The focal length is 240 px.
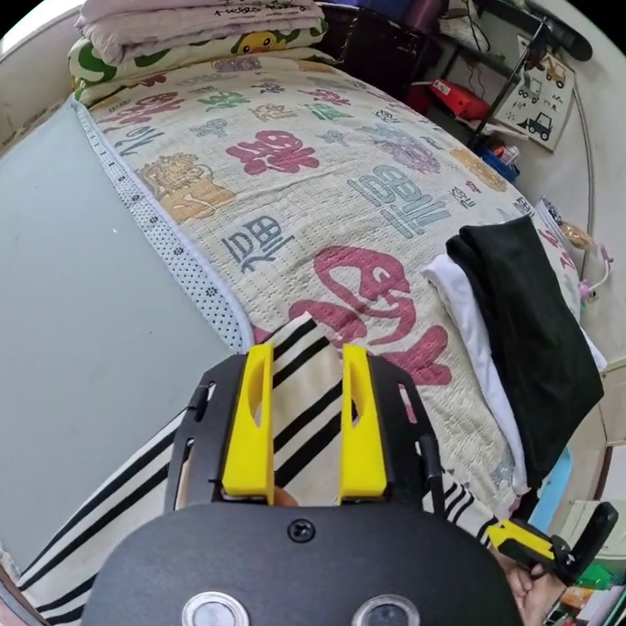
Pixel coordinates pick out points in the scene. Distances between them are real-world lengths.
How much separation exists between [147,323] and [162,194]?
20.8cm

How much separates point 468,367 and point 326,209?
29.8 centimetres

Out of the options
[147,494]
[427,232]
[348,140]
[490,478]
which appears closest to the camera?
[147,494]

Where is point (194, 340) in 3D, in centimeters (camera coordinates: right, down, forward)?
(-11.3, 2.4, 21.1)

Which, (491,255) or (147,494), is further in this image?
(491,255)

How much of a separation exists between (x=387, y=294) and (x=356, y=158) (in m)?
0.301

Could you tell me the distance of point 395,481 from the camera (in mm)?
57

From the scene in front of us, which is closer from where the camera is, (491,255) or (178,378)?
(178,378)

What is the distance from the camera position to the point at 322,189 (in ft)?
1.158

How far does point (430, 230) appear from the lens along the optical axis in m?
0.375

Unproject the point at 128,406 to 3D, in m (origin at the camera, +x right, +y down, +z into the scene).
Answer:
(-0.172, 0.082, 0.171)

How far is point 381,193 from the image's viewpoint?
0.383 metres

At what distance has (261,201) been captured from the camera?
12.56 inches

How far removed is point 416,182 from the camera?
43.3 cm

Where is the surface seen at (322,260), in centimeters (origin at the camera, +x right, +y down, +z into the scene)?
(1.1, -6.6, 29.6)

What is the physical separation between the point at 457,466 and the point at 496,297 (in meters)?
0.219

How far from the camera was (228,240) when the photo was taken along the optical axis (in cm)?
28.2

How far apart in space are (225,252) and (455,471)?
393mm

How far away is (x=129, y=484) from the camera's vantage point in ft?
0.459

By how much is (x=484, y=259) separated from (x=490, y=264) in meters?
0.010

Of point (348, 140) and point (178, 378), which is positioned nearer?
point (178, 378)

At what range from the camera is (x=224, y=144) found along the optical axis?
0.358 m

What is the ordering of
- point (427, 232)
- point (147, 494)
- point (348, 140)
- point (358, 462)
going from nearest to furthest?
point (358, 462) → point (147, 494) → point (427, 232) → point (348, 140)
